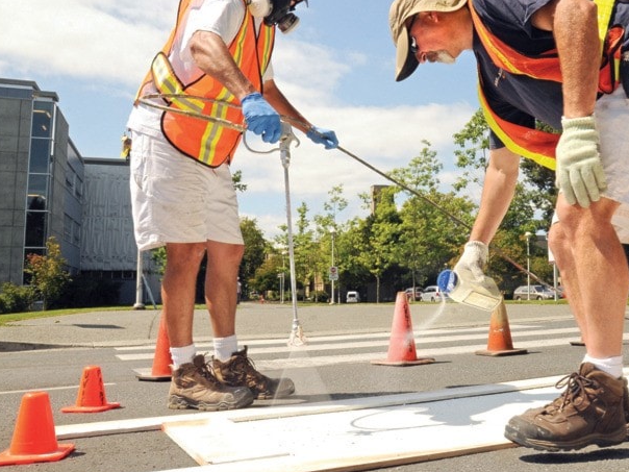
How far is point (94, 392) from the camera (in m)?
3.37
